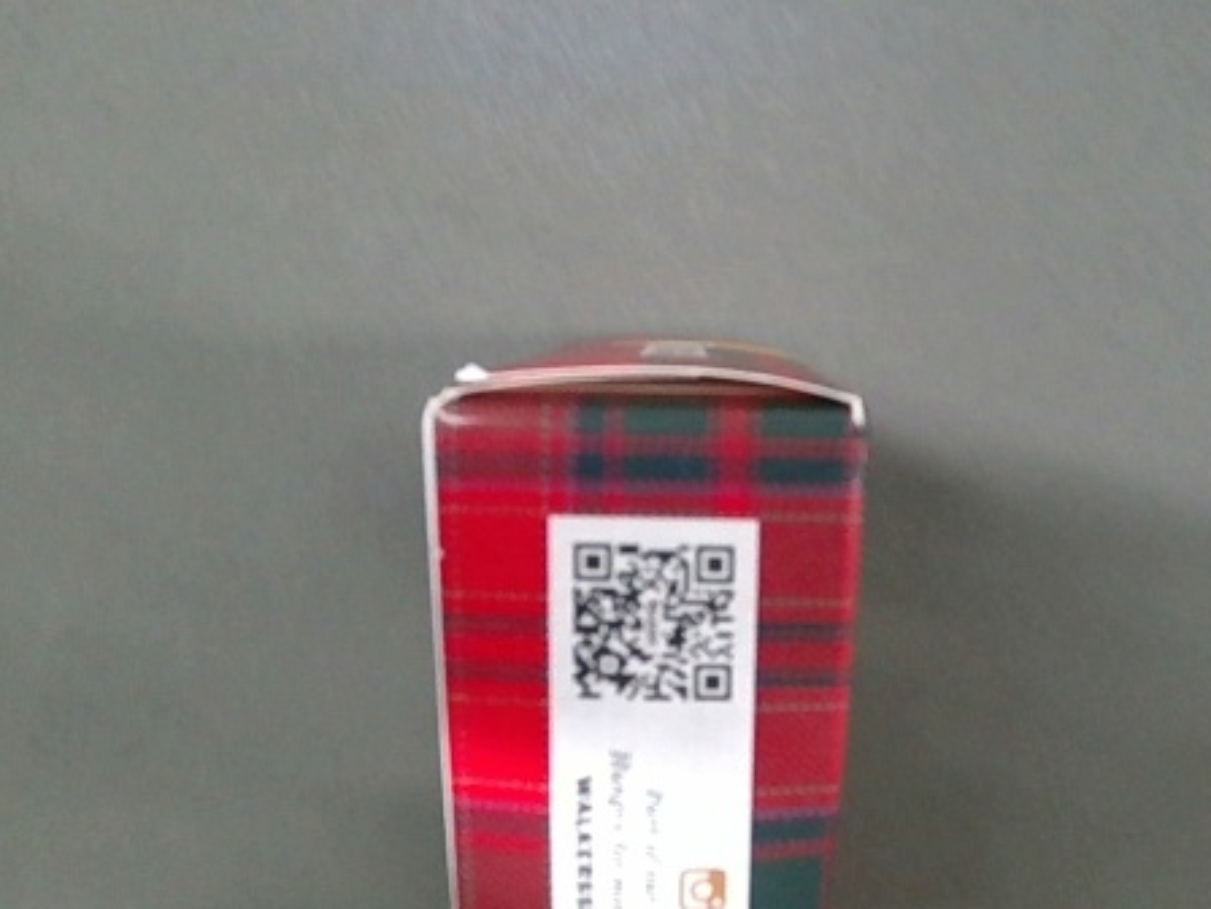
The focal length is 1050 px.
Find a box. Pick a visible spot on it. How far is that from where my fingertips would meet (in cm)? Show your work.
Where the fingertips would meet: at (640, 886), depth ≈ 16.3 cm
Box: at (647, 501), depth ≈ 10.1 cm
Forward = object depth - fingertip depth = 10.1 - 16.3 = -6.2 cm
Right of the fingertips ≈ 0.5 cm
Down from the fingertips ≈ -5.7 cm
Total distance = √(forward² + right² + down²) = √((-6.2)² + 0.5² + (-5.7)²) = 8.4 cm
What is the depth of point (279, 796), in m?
0.20
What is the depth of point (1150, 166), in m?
0.18
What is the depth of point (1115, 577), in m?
0.20
